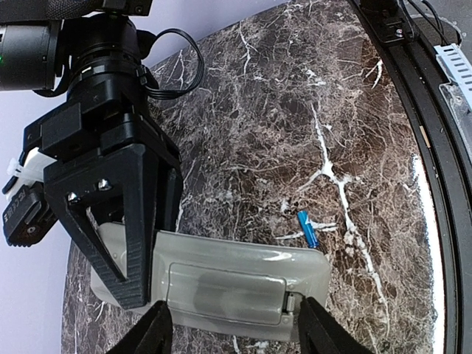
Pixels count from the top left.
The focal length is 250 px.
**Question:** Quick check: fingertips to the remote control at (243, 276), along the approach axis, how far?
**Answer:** 1.9 centimeters from the fingertips.

